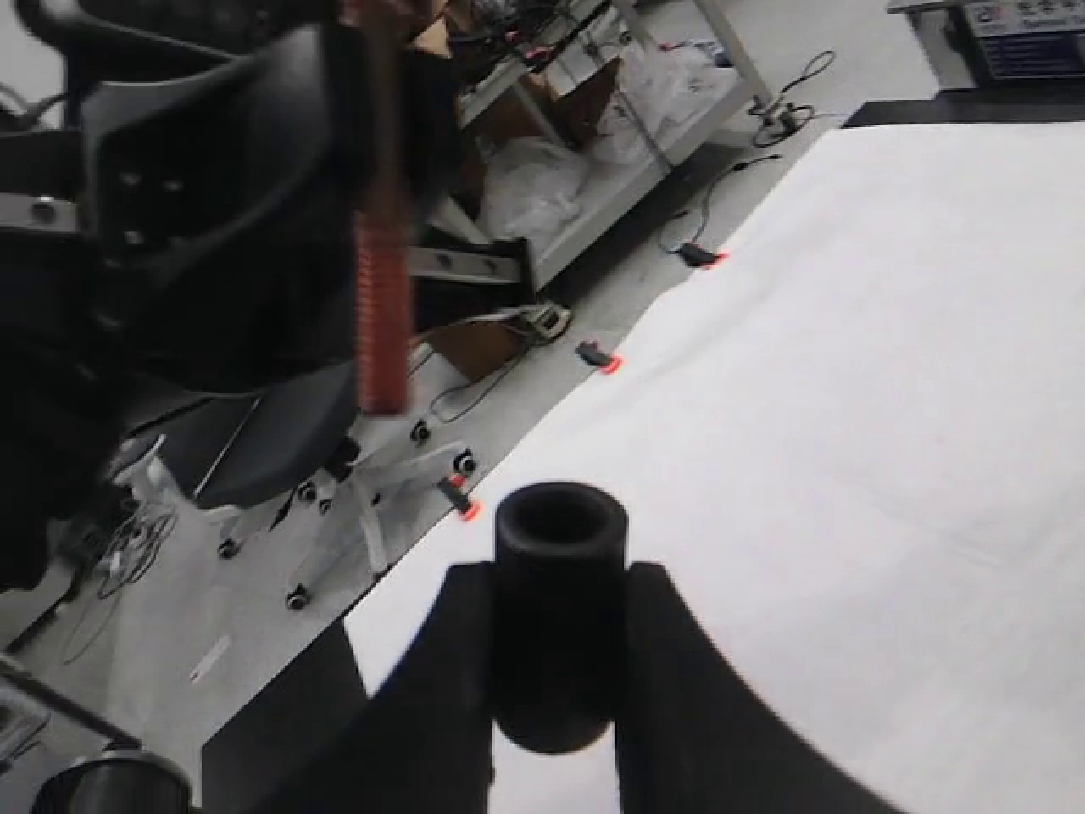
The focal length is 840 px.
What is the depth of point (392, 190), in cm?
11.9
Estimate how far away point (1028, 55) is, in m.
0.61
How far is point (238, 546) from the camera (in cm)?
257.5
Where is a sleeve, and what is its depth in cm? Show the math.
Location: (560, 636)
Endpoints: (554, 753), (557, 482)
Size in the image = √((557 - 554)² + (753 - 482)²) = 271 px
True size ≈ 3.5 cm
Distance = focal length · true size / size in the image = 840 · 3.5 / 271 = 10.8 cm
